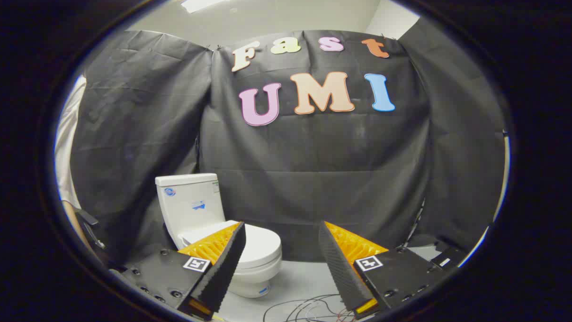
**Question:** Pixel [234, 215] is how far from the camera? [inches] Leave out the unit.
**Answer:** 38

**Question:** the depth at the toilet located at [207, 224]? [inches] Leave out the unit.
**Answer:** 26

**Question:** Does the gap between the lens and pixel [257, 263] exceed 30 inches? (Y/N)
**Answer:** N.

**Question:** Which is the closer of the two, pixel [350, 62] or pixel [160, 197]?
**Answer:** pixel [160, 197]

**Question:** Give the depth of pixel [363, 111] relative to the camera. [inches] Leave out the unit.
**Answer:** 30

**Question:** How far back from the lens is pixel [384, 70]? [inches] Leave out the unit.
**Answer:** 28

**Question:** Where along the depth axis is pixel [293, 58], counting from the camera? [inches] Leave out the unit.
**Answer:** 32

